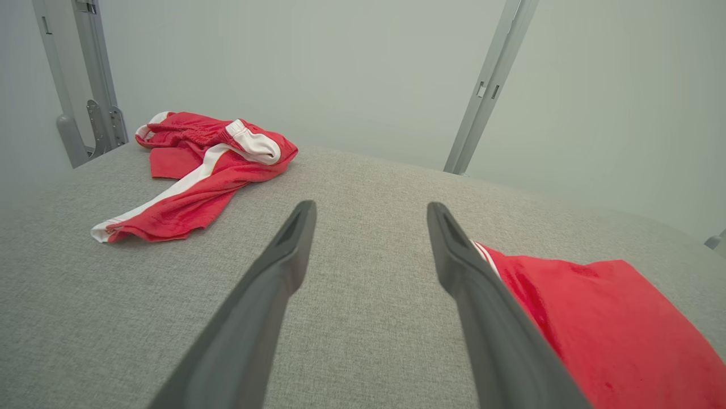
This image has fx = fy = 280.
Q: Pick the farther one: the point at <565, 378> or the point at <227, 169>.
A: The point at <227, 169>.
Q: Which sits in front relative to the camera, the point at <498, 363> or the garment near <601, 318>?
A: The point at <498, 363>.
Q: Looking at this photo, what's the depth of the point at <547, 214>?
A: 42.2 centimetres.
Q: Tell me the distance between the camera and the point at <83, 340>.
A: 16.9 centimetres.
